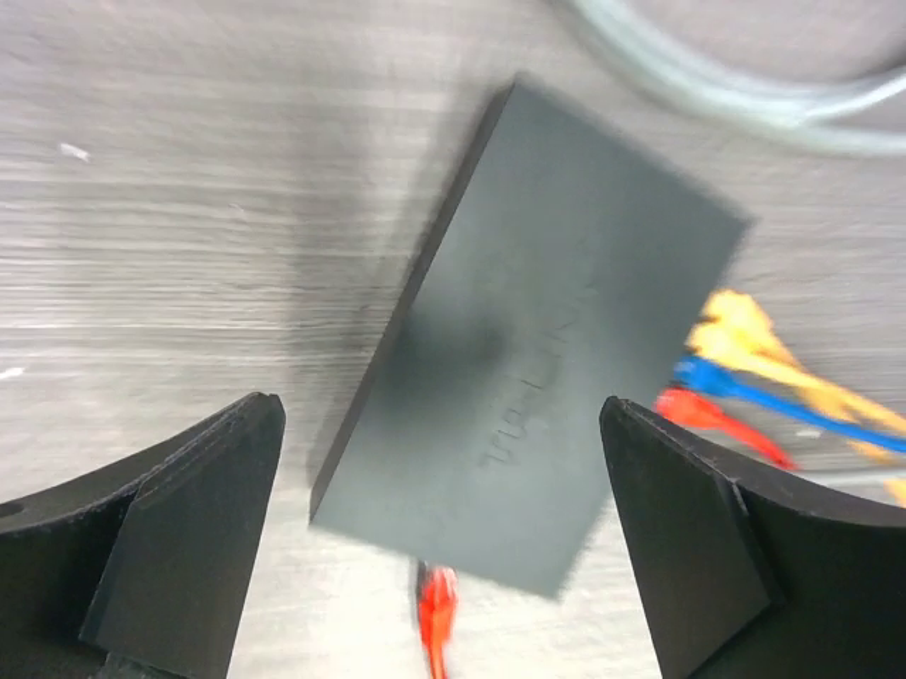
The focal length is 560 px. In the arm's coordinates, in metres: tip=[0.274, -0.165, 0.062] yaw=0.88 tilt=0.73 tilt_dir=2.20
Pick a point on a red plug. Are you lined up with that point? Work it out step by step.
Red plug: pixel (677, 403)
Where the gripper would land, going straight down: (422, 383)
Error right in the picture ≈ 0.099 m
Error up in the picture ≈ -0.015 m
Picture right, in the arm's axes = (cos(yaw), sin(yaw)) = (cos(0.88), sin(0.88)) = (0.637, 0.771)
Picture up, in the arm's axes = (-sin(yaw), cos(yaw)) = (-0.771, 0.637)
Move = error right × picture right + error up × picture up = 0.099 × (0.637, 0.771) + (-0.015) × (-0.771, 0.637) = (0.075, 0.067) m
Target = tip + move = (0.274, -0.165) + (0.075, 0.067) = (0.349, -0.098) m
Distance to move = √(0.075² + 0.067²) = 0.101 m
Lined up (within 0.02 m)? 0.101 ≥ 0.02, so no
